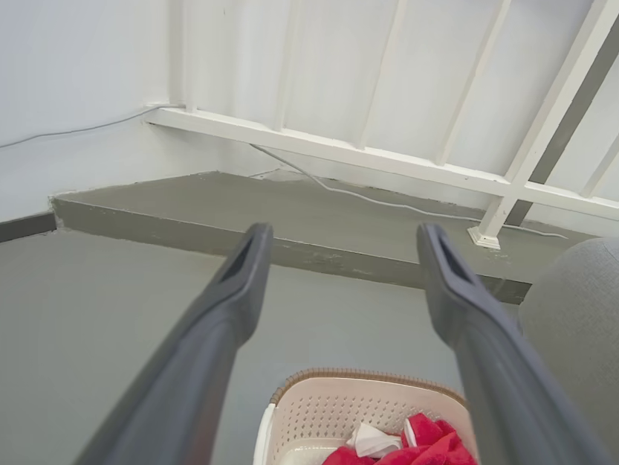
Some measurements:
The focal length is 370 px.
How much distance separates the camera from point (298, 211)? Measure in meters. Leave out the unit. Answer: 0.901
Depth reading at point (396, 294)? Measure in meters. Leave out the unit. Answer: 0.824
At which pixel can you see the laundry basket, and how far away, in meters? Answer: (318, 413), 0.514 meters
